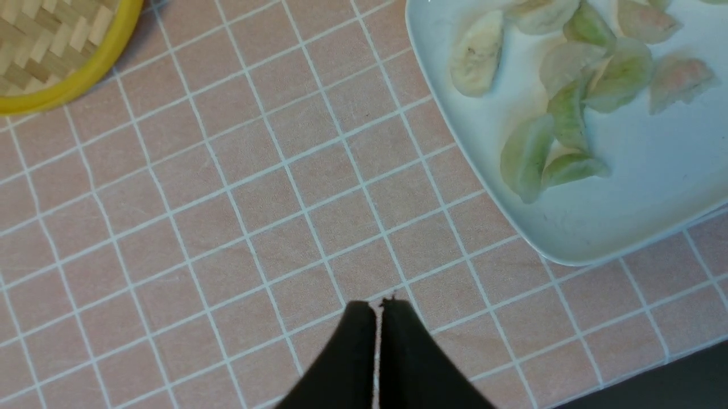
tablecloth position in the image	(227,227)
